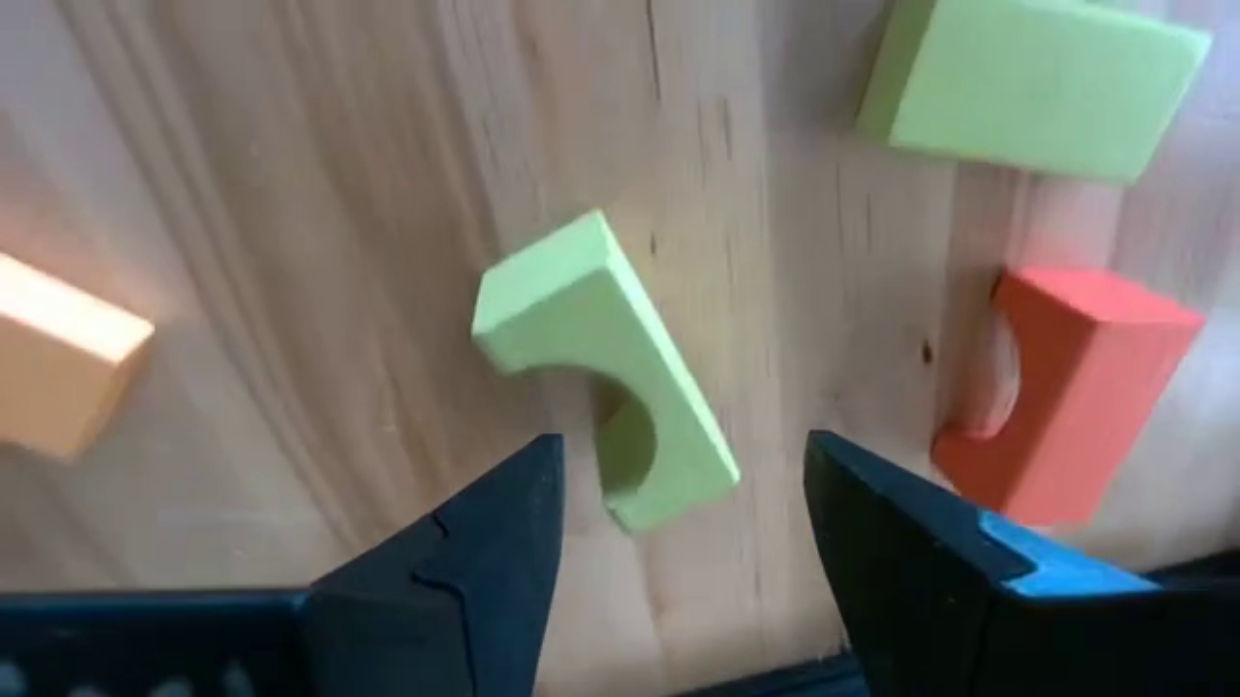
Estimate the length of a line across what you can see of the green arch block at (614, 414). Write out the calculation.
Real size ≈ 6.7 cm
Edge pixels: (522, 248), (672, 517)
Apparent size = √((672 - 522)² + (517 - 248)²) = 308 px
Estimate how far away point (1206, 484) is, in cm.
21.6
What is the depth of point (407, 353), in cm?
14.4
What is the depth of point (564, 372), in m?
0.153
